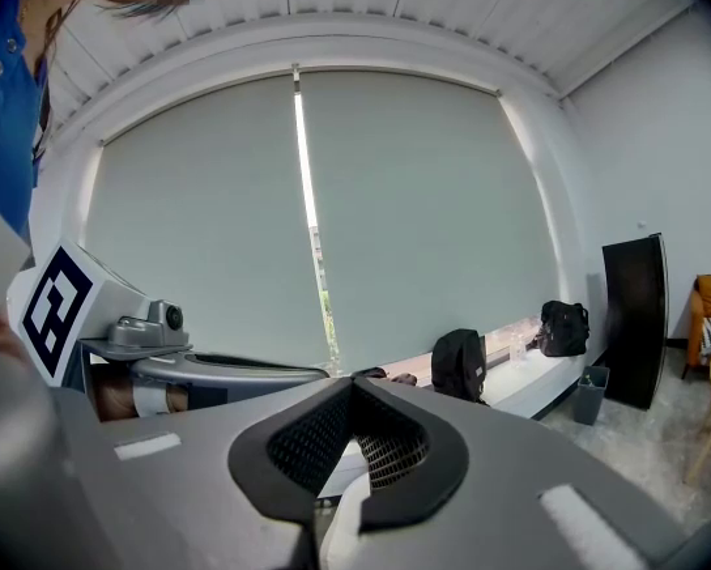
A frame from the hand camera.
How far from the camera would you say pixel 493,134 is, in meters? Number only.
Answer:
1.128
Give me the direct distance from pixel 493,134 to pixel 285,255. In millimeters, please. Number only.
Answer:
1762
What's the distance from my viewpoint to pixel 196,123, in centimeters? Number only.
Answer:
81.0
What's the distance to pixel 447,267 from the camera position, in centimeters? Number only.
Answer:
101.7
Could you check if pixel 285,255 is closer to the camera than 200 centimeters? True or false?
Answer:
true
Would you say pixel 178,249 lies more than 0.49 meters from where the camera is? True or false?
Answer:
true
